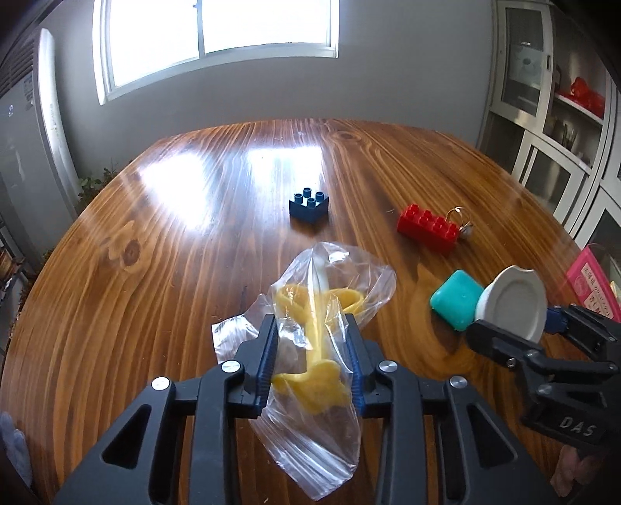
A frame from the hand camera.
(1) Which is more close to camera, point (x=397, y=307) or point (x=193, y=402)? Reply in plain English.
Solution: Point (x=193, y=402) is closest.
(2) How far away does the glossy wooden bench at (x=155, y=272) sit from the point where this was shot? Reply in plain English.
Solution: That's 19.8 cm.
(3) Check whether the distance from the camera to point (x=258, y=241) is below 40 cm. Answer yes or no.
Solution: Yes.
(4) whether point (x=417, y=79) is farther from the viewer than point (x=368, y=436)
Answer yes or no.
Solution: Yes.
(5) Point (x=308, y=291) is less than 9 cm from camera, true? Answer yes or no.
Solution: No.
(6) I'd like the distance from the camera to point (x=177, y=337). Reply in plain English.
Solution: 15.3 cm or so.
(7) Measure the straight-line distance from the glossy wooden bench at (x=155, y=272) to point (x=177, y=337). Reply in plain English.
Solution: About 8.1 cm apart.
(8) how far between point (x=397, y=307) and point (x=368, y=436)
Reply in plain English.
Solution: Close to 9.9 cm.
